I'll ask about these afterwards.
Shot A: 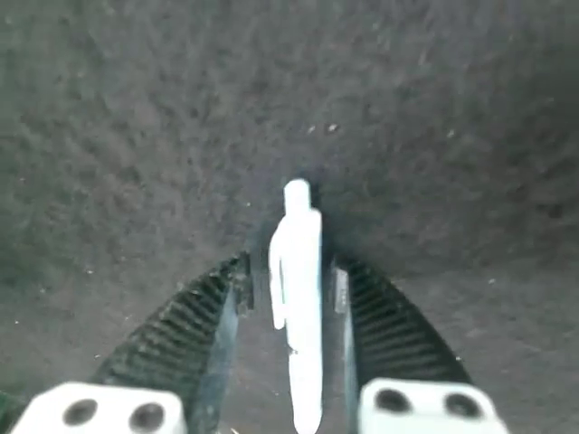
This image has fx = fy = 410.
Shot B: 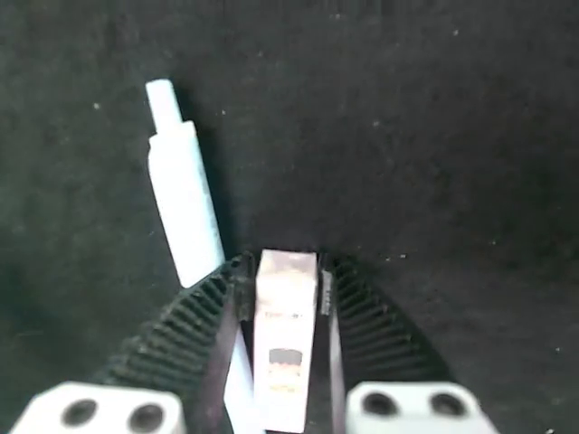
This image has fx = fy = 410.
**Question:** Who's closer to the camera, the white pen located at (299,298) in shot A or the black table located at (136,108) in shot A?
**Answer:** The black table

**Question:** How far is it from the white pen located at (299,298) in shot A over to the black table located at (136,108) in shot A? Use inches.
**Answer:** Roughly 2.7 inches

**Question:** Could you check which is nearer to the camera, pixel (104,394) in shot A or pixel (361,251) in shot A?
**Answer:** Pixel (104,394) in shot A

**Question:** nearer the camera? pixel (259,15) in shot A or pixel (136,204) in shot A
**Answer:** Pixel (259,15) in shot A

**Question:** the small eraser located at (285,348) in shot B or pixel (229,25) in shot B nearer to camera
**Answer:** Pixel (229,25) in shot B

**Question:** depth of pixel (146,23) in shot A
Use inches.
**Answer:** Roughly 3.3 inches

